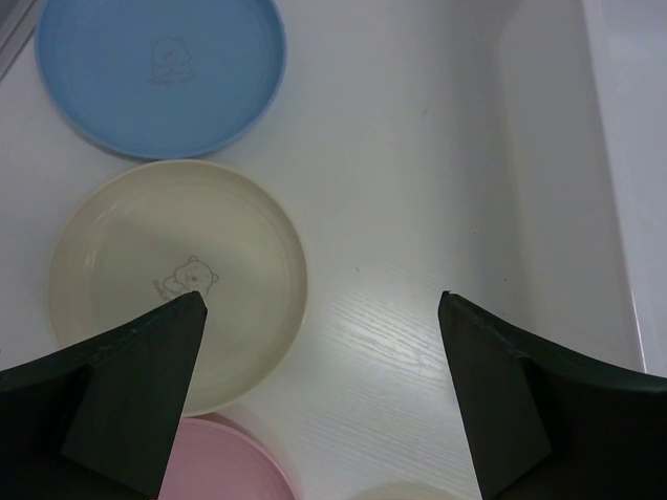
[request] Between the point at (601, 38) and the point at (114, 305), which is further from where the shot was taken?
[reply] My answer is the point at (114, 305).
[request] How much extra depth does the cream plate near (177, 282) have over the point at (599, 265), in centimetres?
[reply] Something like 7.5 centimetres.
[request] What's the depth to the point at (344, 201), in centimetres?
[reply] About 36.5 centimetres.
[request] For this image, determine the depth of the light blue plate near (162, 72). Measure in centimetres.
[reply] Estimated at 35.9 centimetres.
